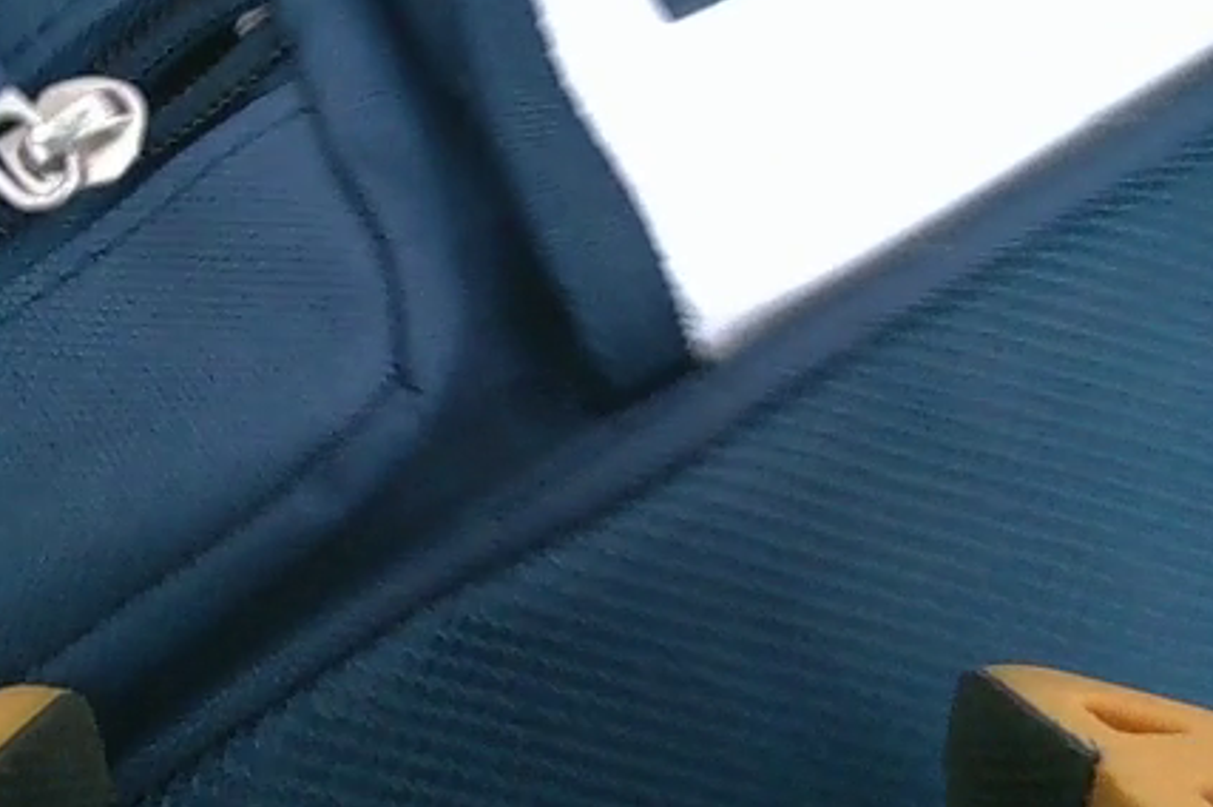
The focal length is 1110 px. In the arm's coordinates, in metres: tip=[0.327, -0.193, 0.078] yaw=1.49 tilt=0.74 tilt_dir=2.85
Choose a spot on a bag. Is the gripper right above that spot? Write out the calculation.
Bag: pixel (637, 328)
Where the gripper would land: (506, 723)
Offset right in the image ≈ 0.013 m
Offset up in the image ≈ 0.036 m
Image right, in the arm's axes = (cos(yaw), sin(yaw)) = (cos(1.49), sin(1.49)) = (0.081, 0.997)
Image up, in the arm's axes = (-sin(yaw), cos(yaw)) = (-0.997, 0.081)
Move = offset right × image right + offset up × image up = 0.013 × (0.081, 0.997) + 0.036 × (-0.997, 0.081) = (-0.035, 0.016) m
Goal = tip + move = (0.327, -0.193) + (-0.035, 0.016) = (0.292, -0.177) m
Length of the move = √((-0.035)² + 0.016²) = 0.038 m
Lined up (within 0.02 m)? 0.038 ≥ 0.02, so no
